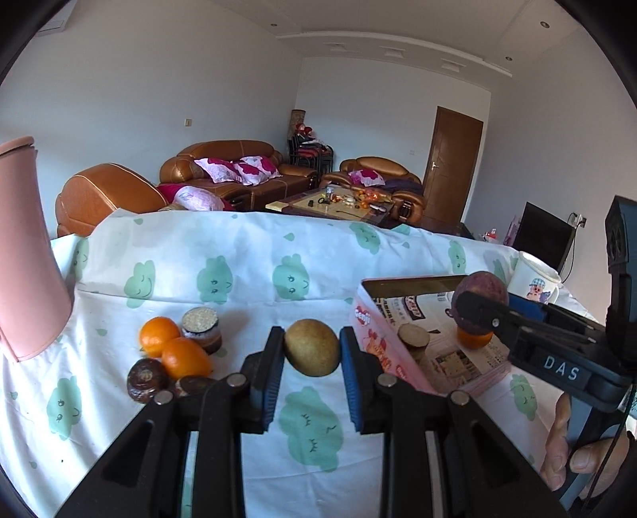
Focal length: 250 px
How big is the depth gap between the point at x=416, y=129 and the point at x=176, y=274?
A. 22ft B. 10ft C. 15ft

B

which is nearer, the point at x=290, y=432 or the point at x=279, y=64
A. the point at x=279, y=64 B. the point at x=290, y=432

B

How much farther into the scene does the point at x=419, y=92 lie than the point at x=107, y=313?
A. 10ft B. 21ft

A

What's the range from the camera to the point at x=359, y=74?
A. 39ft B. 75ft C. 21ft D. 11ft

D

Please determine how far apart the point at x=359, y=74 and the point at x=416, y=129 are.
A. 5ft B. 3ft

A

